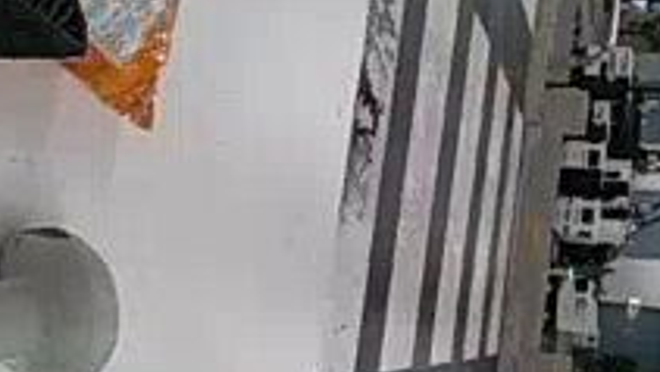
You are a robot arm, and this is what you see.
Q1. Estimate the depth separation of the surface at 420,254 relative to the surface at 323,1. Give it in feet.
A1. 10.0

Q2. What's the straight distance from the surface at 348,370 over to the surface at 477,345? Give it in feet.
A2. 9.2

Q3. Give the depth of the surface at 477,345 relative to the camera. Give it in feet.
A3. 17.5

